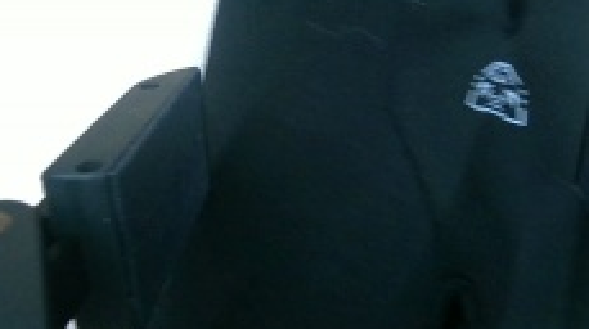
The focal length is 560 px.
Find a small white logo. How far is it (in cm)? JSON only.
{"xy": [495, 96], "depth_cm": 14.7}
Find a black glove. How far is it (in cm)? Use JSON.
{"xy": [392, 291], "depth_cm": 12.5}
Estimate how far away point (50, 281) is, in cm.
6.2
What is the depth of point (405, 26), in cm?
15.1
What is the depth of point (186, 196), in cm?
9.6
